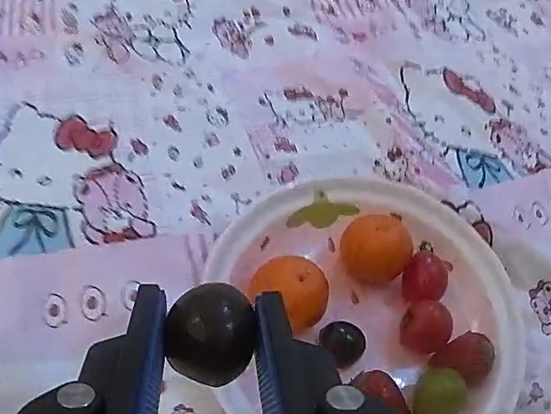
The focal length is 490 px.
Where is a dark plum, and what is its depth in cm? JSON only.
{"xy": [210, 335], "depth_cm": 10.5}
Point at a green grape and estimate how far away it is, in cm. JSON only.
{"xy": [440, 394], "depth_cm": 21.8}
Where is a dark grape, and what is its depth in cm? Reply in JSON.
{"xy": [341, 340], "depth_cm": 24.9}
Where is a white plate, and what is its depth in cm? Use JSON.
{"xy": [498, 275], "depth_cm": 26.9}
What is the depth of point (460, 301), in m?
0.277
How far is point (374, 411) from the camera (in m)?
0.073
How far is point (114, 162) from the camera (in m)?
0.313
